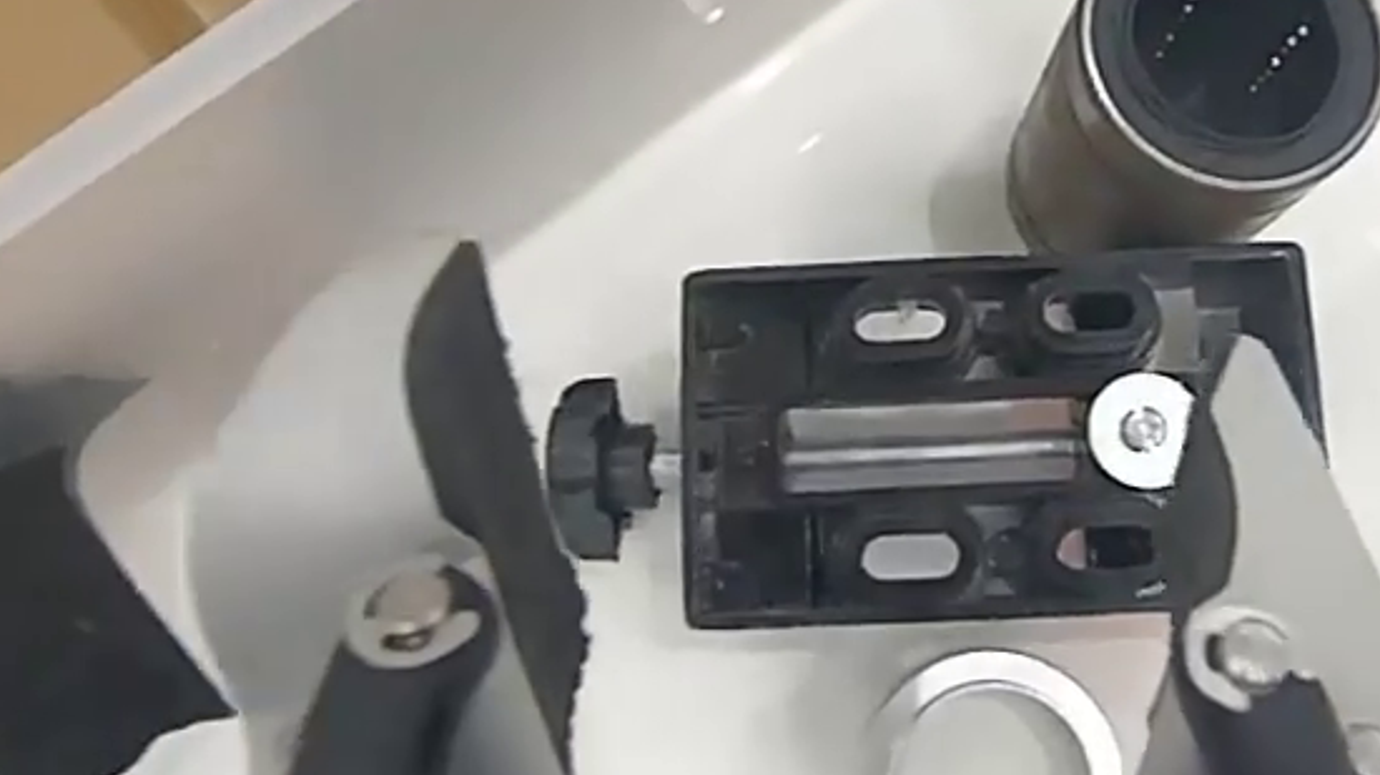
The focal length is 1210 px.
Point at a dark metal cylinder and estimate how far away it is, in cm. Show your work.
Location: (1218, 68)
Endpoints: (1059, 34), (1339, 165)
Apparent size = √((1339 − 1059)² + (165 − 34)²) = 309 px
True size ≈ 4.8 cm
Depth = focal length × true size ÷ apparent size = 1210 × 4.8 ÷ 309 = 18.8 cm
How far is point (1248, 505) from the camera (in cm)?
10.6
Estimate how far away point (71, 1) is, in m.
0.252
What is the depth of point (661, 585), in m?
0.237
